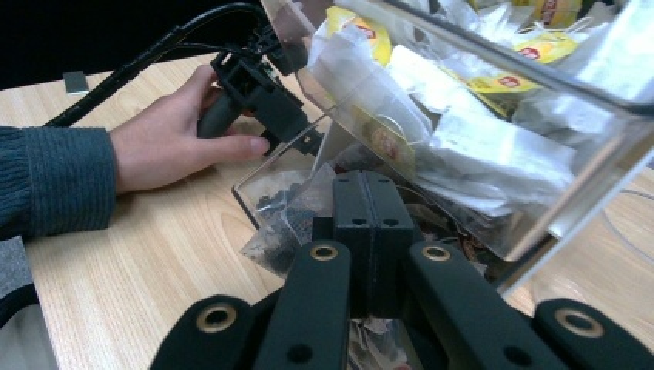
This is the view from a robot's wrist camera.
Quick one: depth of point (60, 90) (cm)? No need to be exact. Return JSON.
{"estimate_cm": 38}

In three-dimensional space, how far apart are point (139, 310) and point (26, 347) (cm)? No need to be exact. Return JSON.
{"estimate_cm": 10}

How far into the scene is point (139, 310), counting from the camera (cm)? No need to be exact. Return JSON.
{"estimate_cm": 21}

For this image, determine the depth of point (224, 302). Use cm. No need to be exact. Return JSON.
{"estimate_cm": 6}

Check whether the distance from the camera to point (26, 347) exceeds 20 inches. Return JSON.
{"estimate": false}

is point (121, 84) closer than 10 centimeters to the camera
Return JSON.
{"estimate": false}

